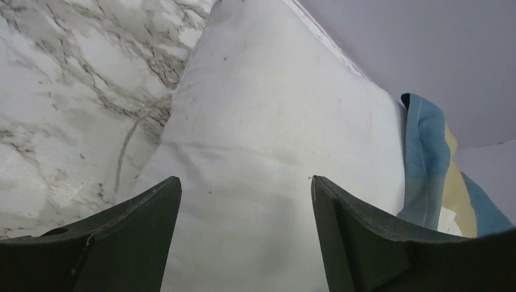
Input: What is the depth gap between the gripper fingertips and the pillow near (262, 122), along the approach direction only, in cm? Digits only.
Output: 5.3
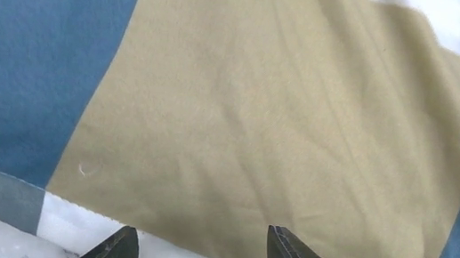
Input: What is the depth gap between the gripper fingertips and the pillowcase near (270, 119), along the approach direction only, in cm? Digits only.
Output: 5.8
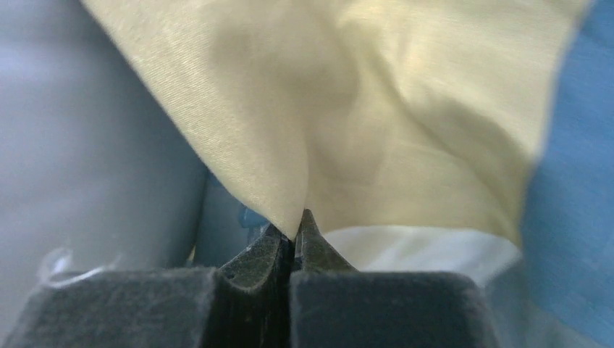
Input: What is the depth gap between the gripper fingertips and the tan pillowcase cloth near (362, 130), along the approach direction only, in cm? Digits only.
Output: 5.5
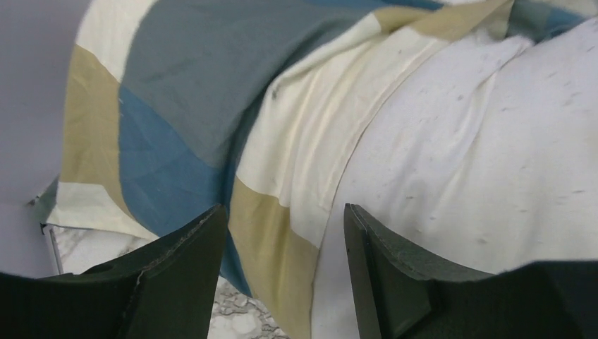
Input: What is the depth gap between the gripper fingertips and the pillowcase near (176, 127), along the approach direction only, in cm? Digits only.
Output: 9.5
